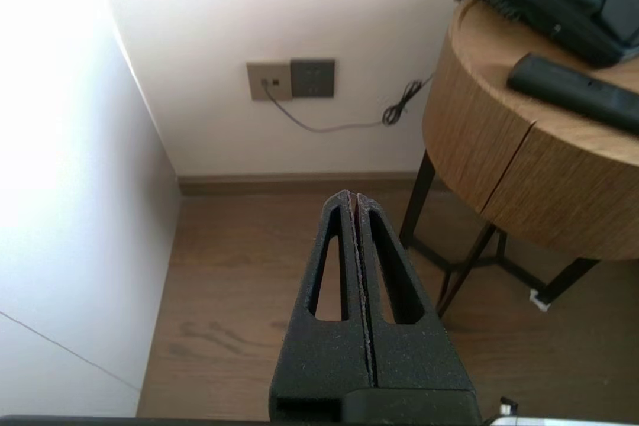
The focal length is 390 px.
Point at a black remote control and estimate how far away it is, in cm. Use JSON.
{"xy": [635, 113], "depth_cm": 37.5}
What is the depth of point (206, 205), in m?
1.033
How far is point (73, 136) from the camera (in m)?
0.559
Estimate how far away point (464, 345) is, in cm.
84.6
